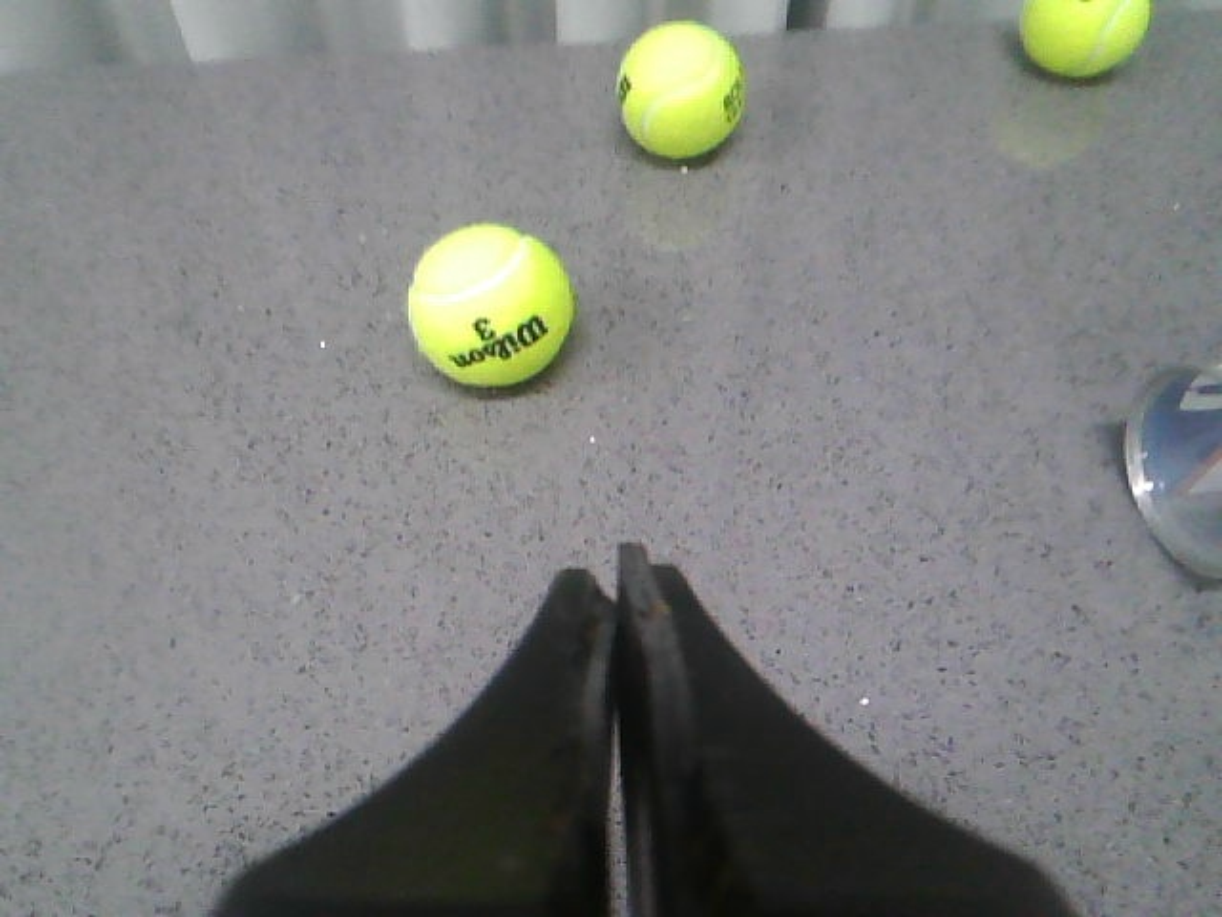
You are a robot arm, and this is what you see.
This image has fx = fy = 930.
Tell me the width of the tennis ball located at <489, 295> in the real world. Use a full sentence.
The true width of the tennis ball located at <489, 295> is 6.6 centimetres.
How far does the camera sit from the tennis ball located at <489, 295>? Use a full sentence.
In camera coordinates, the tennis ball located at <489, 295> has a depth of 36.6 centimetres.
